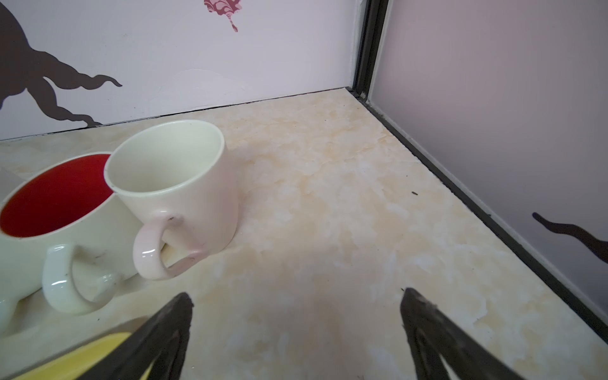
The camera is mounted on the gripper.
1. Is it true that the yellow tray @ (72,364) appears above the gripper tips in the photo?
No.
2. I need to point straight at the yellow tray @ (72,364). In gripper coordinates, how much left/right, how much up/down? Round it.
16 cm to the left, 9 cm down.
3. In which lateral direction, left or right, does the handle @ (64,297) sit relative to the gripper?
Left.
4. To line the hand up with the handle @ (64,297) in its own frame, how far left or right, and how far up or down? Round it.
15 cm to the left, 4 cm down.
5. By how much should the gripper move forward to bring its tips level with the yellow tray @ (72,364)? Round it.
Approx. 2 cm.
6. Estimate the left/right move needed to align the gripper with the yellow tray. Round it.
16 cm to the left.
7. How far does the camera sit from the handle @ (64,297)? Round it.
Approx. 14 cm.
